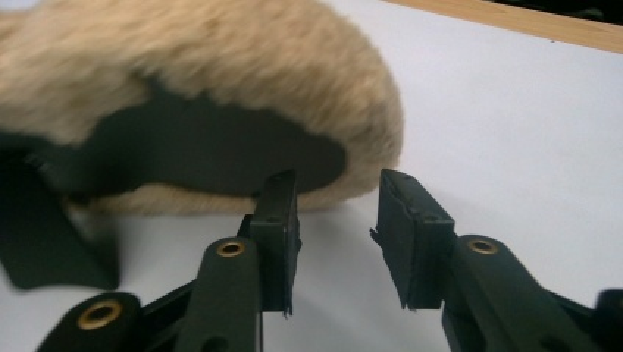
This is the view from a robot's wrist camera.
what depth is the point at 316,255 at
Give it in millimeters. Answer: Roughly 161 mm.
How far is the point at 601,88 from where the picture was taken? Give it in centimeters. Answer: Depth: 23.6 cm.
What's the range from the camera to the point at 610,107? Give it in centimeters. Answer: Roughly 22.3 cm from the viewpoint.
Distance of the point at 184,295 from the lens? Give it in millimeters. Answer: Somewhere near 63 mm.
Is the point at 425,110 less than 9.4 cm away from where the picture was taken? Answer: Nope
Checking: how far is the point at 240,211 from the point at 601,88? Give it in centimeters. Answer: It's about 27.5 cm.
